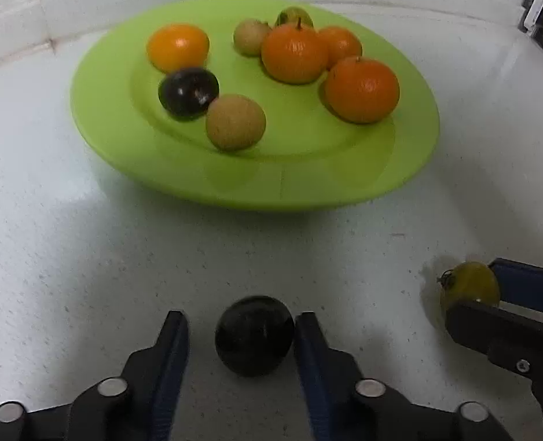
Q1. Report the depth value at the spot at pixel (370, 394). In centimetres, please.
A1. 7.4

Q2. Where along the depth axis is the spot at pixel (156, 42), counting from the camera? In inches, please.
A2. 7.2

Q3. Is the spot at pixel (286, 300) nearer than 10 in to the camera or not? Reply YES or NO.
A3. YES.

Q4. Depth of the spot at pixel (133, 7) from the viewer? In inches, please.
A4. 9.5

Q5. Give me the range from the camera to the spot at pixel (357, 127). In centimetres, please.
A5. 18.8

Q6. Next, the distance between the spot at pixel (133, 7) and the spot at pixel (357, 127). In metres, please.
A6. 0.210

